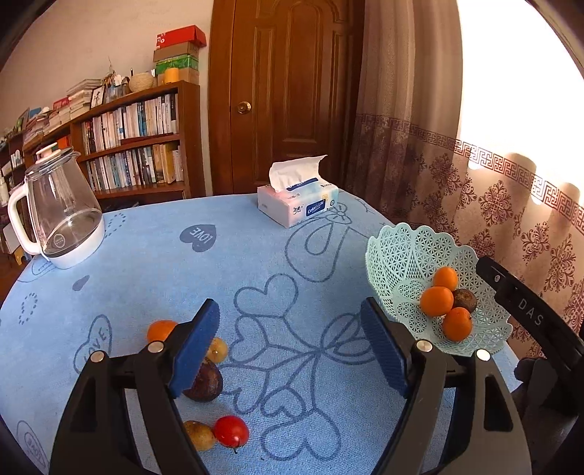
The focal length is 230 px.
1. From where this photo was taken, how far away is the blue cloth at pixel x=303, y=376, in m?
Estimated at 0.172 m.
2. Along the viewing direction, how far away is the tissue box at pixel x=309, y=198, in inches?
That's 14.6 in.
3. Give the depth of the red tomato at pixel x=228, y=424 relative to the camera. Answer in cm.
Estimated at 11.7 cm.
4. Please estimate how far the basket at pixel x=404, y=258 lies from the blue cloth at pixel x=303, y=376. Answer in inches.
About 8.4 in.
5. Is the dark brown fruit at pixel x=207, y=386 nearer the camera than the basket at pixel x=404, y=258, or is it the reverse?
The closer one is the dark brown fruit.
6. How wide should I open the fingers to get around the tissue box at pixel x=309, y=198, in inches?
About 2.5 in, judging by the image.
